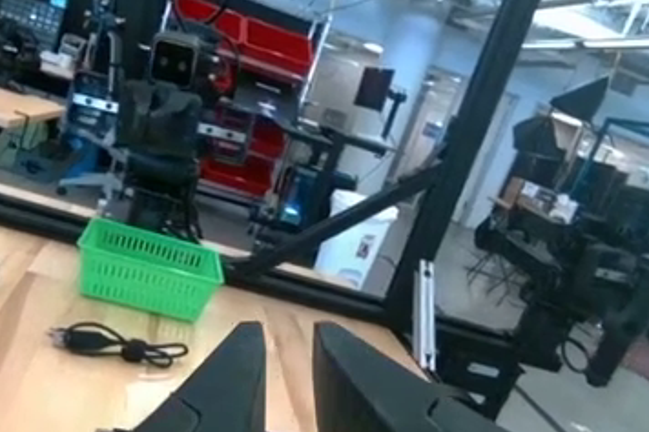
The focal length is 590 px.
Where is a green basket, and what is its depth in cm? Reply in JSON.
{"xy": [150, 272], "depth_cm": 58.6}
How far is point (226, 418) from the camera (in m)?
0.069
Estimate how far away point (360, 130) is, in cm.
413.3
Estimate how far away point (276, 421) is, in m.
0.494
